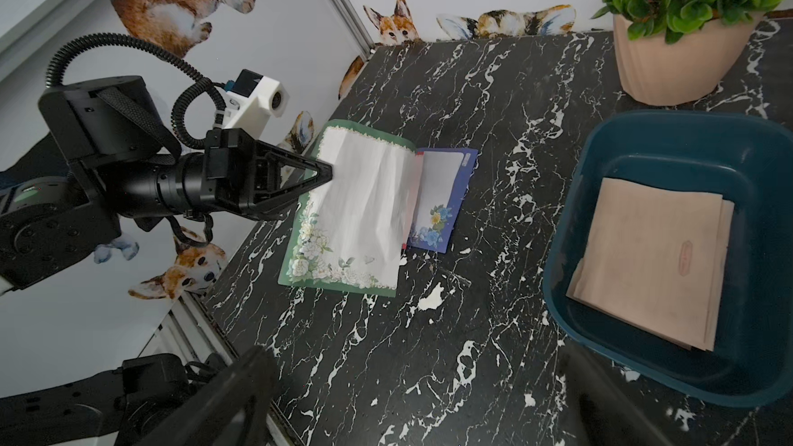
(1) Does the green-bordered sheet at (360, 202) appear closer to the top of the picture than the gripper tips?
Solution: yes
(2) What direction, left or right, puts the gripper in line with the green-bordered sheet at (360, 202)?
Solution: left
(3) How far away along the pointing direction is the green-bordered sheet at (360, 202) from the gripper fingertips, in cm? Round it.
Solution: 23 cm
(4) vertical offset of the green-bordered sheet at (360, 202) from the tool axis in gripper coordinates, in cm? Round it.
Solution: down 7 cm
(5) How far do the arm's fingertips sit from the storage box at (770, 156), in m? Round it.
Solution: 0.38 m
